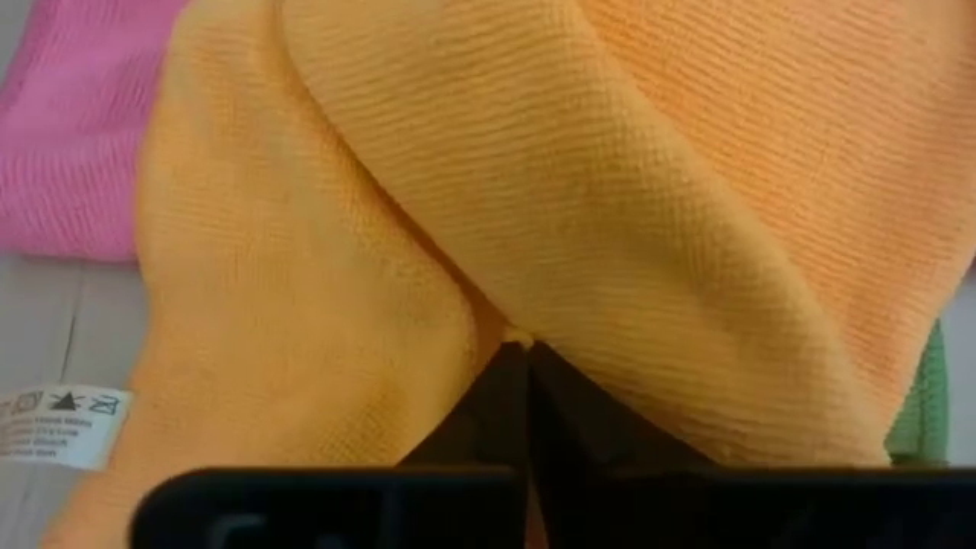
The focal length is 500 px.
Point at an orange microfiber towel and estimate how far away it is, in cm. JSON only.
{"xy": [456, 199], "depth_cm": 10.1}
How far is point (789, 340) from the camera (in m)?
0.09
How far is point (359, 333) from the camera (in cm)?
11.9
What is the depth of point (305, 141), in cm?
11.3
